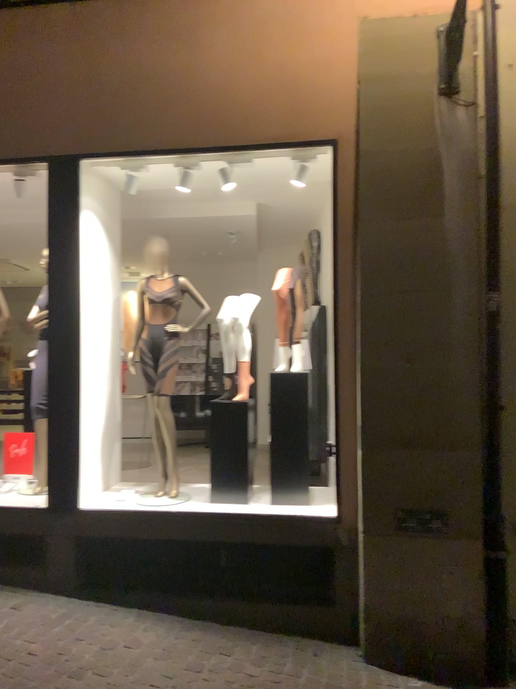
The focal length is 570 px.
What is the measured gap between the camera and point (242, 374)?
4047 millimetres

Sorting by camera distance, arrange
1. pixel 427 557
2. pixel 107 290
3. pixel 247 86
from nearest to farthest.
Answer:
pixel 427 557 → pixel 247 86 → pixel 107 290

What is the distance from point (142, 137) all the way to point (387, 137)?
1606 mm

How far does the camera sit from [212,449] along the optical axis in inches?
155

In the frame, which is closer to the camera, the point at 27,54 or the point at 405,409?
the point at 405,409

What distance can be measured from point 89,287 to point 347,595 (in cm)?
269

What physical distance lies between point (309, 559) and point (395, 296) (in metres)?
1.82

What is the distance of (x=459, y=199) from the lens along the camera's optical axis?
3.48 meters

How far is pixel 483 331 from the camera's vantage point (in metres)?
3.41

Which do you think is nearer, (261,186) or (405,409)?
(405,409)

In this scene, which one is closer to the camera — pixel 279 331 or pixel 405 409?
pixel 405 409

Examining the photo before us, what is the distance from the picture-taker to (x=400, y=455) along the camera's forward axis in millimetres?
3404

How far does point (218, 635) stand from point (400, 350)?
2038 mm

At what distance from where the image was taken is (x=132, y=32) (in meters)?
3.86

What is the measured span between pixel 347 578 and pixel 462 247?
215cm

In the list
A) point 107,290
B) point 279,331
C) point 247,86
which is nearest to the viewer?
point 247,86

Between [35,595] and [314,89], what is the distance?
3734mm

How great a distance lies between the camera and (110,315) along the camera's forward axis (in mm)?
4492

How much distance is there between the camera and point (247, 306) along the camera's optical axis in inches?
163

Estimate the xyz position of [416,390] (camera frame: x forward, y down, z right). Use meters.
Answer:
(3.42, 0.32, 0.96)

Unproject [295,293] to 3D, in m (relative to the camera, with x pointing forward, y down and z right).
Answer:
(4.09, -0.31, 0.28)

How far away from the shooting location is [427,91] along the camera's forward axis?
355cm

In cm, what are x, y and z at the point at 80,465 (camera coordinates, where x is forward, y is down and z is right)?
(393, 88, -121)
